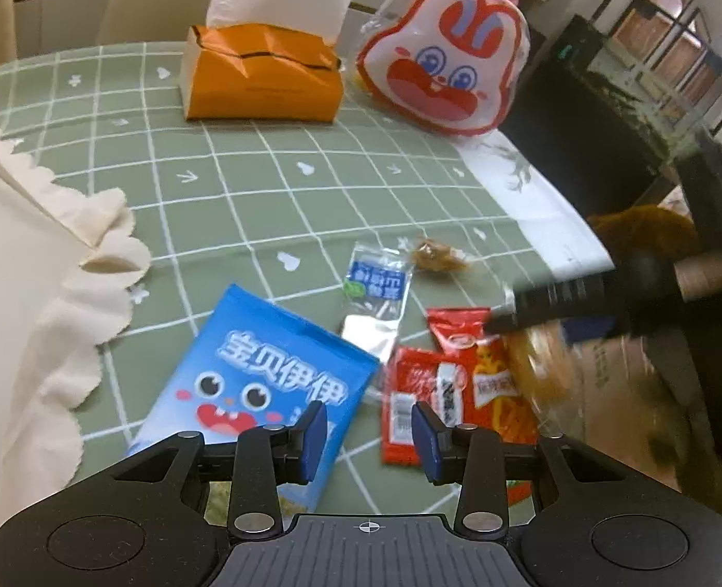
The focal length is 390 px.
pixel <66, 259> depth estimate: 165 mm
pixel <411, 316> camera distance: 263 mm
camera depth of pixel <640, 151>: 1502 mm
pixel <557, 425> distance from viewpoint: 237 mm
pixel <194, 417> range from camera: 154 mm
